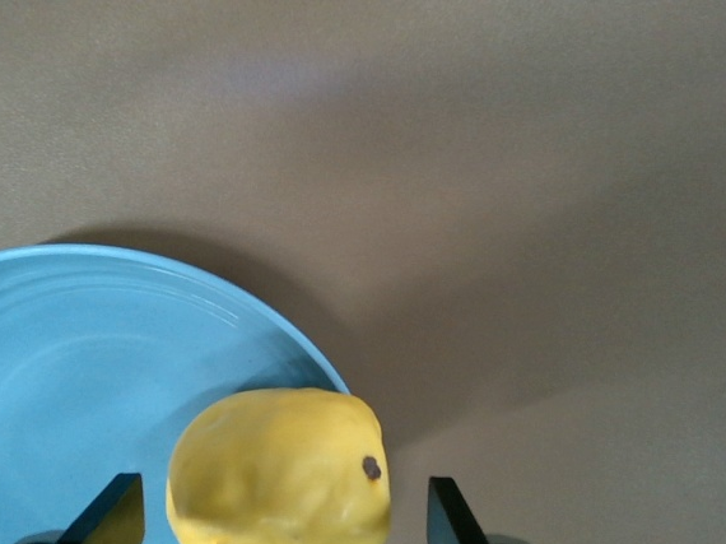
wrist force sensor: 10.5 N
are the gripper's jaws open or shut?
open
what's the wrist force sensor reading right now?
the wrist force sensor reads 10.5 N.
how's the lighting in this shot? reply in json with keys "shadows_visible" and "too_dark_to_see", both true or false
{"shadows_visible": true, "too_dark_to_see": false}
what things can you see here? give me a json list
["blue plate", "yellow fruit-like object with a dark spot", "gripper fingers", "grey-brown surface"]
